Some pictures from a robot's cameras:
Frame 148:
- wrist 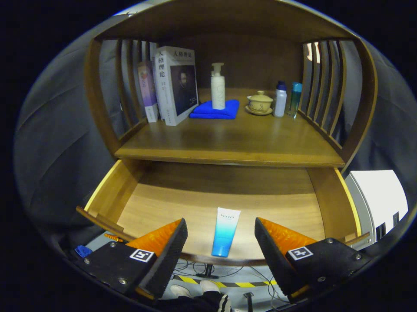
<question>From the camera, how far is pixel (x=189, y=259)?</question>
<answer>approx. 0.187m</answer>
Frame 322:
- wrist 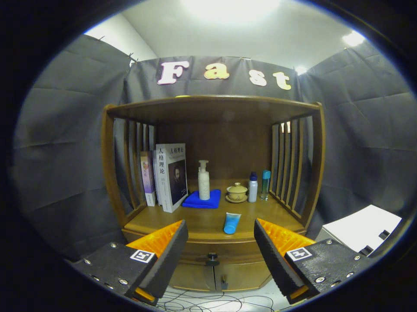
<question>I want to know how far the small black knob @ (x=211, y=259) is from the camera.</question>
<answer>approx. 0.269m</answer>
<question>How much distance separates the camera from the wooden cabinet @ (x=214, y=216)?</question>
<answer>approx. 0.417m</answer>
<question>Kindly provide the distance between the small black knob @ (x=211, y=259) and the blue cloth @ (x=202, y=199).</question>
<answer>approx. 0.282m</answer>
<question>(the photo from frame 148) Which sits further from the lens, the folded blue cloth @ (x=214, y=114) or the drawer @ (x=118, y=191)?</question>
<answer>the folded blue cloth</answer>
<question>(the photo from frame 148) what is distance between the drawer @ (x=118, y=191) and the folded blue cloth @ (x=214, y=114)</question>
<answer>approx. 0.346m</answer>
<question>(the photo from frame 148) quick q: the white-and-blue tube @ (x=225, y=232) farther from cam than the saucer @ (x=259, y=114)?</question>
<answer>no</answer>
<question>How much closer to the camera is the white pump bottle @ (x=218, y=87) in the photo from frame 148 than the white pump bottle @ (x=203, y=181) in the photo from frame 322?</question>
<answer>0.156m</answer>
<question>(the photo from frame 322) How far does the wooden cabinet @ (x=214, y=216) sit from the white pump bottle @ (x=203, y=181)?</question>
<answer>approx. 0.168m</answer>
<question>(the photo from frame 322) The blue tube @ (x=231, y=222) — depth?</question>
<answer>approx. 0.344m</answer>
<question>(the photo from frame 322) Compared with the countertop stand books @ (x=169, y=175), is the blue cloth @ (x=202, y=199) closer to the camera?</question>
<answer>no</answer>
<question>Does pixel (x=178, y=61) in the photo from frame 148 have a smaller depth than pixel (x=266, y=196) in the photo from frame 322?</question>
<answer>yes</answer>
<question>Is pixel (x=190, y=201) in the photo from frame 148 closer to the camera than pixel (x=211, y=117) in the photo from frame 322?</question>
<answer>yes</answer>
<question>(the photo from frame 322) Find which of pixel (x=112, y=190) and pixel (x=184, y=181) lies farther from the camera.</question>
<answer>pixel (x=184, y=181)</answer>
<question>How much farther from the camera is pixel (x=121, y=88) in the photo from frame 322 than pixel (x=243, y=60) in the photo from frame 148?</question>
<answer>0.579m</answer>
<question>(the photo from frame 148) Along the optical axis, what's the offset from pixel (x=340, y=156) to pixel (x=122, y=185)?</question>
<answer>approx. 0.085m</answer>
